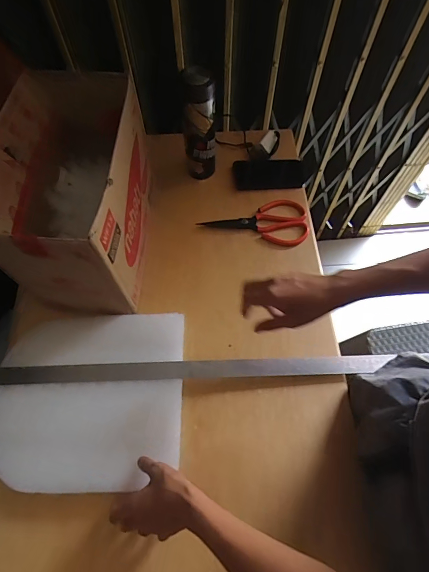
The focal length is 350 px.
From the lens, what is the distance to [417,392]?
449mm

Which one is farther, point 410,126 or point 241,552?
point 410,126

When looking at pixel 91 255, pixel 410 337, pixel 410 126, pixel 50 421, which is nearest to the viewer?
pixel 91 255

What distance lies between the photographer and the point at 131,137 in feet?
1.790

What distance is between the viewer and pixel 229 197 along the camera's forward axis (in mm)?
772

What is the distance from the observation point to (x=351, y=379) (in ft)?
1.964

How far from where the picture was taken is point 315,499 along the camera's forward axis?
0.512 metres

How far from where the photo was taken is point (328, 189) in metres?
1.314

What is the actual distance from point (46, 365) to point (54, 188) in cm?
31.6

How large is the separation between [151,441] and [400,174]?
1259 mm

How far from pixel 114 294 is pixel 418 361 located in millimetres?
480

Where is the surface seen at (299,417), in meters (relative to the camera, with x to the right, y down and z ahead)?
(0.137, 0.210, 0.564)

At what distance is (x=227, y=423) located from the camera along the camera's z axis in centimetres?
57.3

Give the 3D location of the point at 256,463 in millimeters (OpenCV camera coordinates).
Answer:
(65, 272, 543)

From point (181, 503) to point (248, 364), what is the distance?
23.6 centimetres

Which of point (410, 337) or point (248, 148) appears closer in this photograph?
point (248, 148)

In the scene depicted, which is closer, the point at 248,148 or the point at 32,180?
the point at 32,180

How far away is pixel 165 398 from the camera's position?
0.566 metres

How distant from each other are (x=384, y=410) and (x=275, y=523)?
22.1 cm

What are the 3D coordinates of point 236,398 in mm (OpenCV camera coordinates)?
(38, 187, 590)

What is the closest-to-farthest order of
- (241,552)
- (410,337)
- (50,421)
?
(241,552) → (50,421) → (410,337)

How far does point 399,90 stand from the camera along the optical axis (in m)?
0.979

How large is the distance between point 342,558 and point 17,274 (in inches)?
23.52
